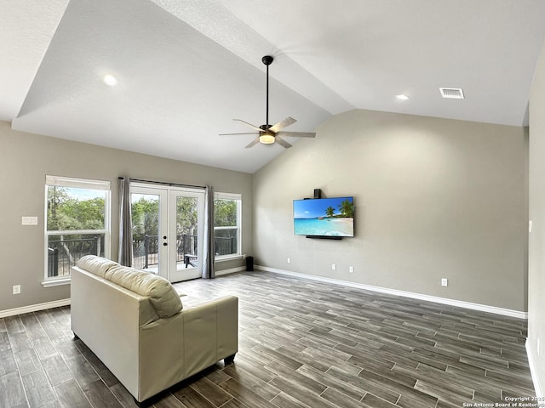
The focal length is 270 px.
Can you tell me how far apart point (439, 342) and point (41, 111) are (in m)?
6.11

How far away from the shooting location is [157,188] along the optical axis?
580 centimetres

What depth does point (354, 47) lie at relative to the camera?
285 centimetres

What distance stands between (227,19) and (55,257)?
14.9 ft

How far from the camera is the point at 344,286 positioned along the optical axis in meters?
5.76

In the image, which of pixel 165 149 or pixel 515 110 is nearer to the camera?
pixel 515 110

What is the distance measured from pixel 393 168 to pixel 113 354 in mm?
5065

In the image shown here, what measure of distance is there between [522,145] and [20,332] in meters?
7.29

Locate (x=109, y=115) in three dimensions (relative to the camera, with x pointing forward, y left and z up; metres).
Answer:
(4.28, 2.55, 1.39)

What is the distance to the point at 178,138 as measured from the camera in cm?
531

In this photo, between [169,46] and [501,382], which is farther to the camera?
[169,46]

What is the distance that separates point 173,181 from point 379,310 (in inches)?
188

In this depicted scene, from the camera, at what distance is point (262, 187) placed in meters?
7.52

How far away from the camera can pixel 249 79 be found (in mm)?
4273

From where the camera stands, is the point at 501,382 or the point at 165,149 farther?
the point at 165,149

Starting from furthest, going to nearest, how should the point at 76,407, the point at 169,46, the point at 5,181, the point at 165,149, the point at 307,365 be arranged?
the point at 165,149, the point at 5,181, the point at 169,46, the point at 307,365, the point at 76,407

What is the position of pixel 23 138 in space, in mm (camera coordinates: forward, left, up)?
(4207, 3832, 1002)

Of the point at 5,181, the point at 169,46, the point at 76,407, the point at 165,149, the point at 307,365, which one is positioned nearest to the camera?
the point at 76,407

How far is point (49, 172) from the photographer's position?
4.43 metres

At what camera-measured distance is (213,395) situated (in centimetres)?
226

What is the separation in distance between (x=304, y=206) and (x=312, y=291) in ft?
6.32

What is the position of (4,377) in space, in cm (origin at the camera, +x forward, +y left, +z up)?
(248, 243, -158)

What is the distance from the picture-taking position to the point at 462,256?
14.7 ft
